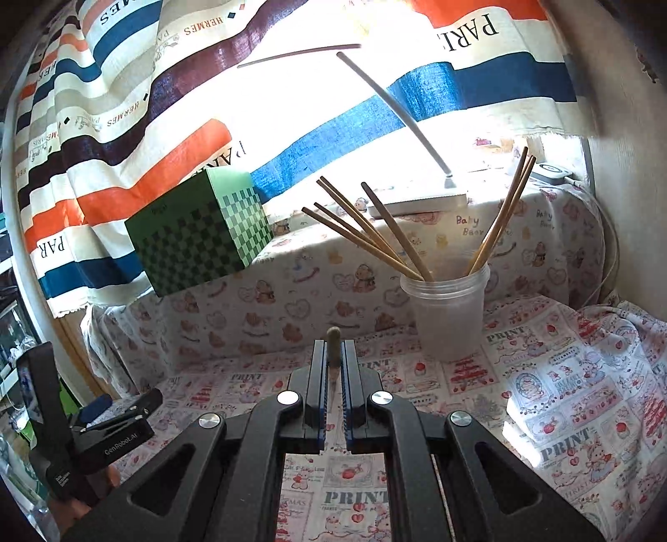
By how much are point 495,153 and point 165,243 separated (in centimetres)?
56.4

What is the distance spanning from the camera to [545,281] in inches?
11.51

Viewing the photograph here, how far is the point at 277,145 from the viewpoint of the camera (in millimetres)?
372

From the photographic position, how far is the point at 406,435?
60mm

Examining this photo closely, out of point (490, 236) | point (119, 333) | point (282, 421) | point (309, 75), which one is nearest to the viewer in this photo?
point (282, 421)

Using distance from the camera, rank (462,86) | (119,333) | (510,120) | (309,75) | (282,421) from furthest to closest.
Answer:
(119,333), (309,75), (462,86), (510,120), (282,421)

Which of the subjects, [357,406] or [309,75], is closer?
[357,406]

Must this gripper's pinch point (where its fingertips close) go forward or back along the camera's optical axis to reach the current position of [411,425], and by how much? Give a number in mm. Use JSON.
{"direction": "back", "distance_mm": 65}

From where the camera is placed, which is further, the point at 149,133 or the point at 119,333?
the point at 119,333

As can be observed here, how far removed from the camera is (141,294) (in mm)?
390

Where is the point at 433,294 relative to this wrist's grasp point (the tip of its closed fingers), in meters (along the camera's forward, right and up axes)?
(0.094, 0.091, 0.024)

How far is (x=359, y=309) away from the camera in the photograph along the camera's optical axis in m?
0.338

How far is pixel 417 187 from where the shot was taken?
1.062 ft

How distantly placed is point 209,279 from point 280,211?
0.166m

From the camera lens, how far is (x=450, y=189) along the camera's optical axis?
0.265 meters

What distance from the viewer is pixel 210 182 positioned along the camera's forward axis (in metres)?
0.254

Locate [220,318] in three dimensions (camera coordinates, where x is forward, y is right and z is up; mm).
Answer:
(358, -171, -56)

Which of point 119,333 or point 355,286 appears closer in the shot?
point 355,286

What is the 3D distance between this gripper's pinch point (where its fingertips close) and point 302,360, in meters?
0.230

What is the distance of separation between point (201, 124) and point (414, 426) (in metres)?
0.468

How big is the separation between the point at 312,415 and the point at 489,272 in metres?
0.227

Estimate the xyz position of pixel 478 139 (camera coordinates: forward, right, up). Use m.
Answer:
(0.301, 0.221, 0.217)

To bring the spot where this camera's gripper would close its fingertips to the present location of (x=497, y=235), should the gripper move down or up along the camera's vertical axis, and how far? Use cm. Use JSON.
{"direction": "up", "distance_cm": 7.8}

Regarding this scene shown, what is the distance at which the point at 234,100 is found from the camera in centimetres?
34.2

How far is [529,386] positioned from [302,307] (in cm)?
29.1

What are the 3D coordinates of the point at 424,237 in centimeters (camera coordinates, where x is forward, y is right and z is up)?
(29.0, 10.8, 5.3)

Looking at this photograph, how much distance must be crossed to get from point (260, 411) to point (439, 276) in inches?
11.16
